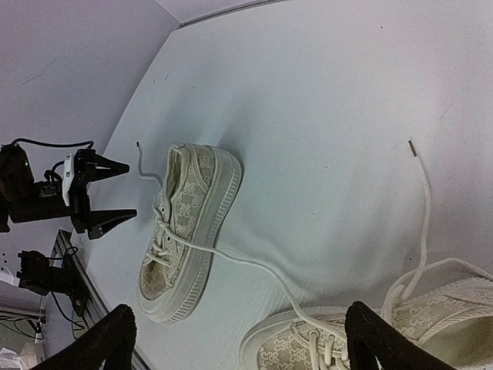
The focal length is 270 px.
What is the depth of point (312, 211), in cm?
27.7
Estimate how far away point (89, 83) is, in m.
0.612
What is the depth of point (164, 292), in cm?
29.6
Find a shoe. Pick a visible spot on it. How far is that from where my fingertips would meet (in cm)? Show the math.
Where the fingertips would meet: at (246, 317), depth ≈ 9.4 cm
Shoe: at (197, 196), depth ≈ 30.6 cm
Forward = object depth - fingertip depth = 30.6 - 9.4 = 21.2 cm
Right of the fingertips ≈ -5.2 cm
Down from the fingertips ≈ -3.8 cm
Straight-line distance = √(forward² + right² + down²) = √(21.2² + (-5.2)² + (-3.8)²) = 22.2 cm
